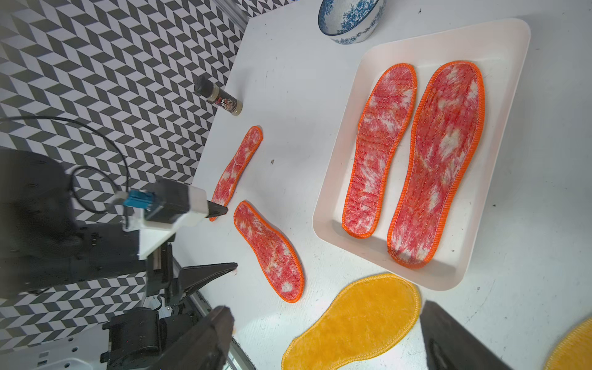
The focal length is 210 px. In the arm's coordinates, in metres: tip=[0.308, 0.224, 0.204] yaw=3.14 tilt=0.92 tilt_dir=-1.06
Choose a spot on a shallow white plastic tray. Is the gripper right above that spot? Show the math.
Shallow white plastic tray: at (492, 44)
Spot straight below the gripper: (398, 281)
Offset right in the picture ≈ 0.133 m
Offset up in the picture ≈ 0.243 m
Picture right, in the arm's axes = (cos(yaw), sin(yaw)) = (cos(3.14), sin(3.14)) = (-1.000, 0.002)
Picture up, in the arm's axes = (-sin(yaw), cos(yaw)) = (-0.002, -1.000)
Move = offset right · picture right + offset up · picture up = 0.133 · (-1.000, 0.002) + 0.243 · (-0.002, -1.000) = (-0.133, -0.243) m
Target = tip + move = (0.308, 0.224) + (-0.133, -0.243) = (0.175, -0.019) m
Length of the move = √((-0.133)² + (-0.243)²) = 0.277 m
Lined up (within 0.02 m)? 0.277 ≥ 0.02, so no
